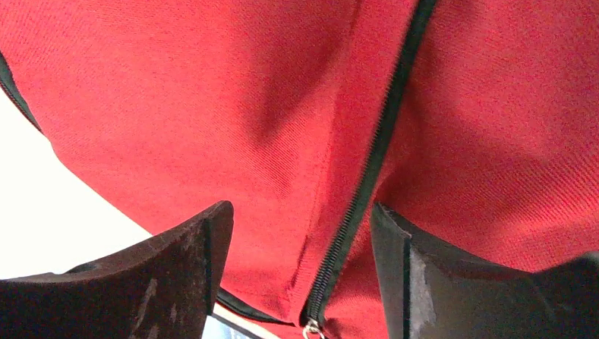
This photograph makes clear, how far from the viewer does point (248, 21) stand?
130 millimetres

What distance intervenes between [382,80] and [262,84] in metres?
0.059

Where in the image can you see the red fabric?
[176,104]

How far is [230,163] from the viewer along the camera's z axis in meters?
0.179

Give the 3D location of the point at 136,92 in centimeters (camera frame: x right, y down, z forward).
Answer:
(-8.0, -3.8, 16.4)

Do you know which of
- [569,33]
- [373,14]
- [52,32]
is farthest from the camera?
[52,32]

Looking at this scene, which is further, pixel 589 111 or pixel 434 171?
pixel 434 171

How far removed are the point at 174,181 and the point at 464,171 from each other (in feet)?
0.524

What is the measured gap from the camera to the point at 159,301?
0.083m

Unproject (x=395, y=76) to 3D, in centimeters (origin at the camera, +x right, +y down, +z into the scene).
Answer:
(3.0, -2.9, 10.2)

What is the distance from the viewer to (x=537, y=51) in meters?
0.084

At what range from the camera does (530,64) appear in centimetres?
8.6

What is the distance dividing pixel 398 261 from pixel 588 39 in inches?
3.02

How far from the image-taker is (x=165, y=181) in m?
0.202

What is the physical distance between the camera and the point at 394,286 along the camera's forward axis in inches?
4.08

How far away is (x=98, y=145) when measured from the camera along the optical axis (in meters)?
0.192

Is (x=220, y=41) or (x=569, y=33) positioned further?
(x=220, y=41)

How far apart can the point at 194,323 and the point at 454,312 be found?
3.22 inches
